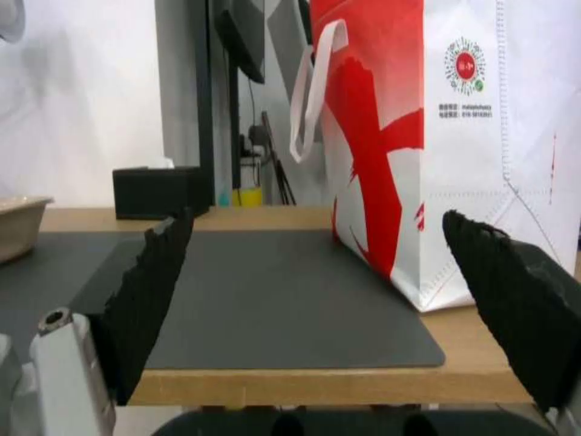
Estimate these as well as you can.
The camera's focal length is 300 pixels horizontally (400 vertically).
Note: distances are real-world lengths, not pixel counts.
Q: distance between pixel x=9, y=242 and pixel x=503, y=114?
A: 0.680m
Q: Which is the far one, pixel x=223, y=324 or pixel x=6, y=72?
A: pixel x=6, y=72
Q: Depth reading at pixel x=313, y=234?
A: 0.574m
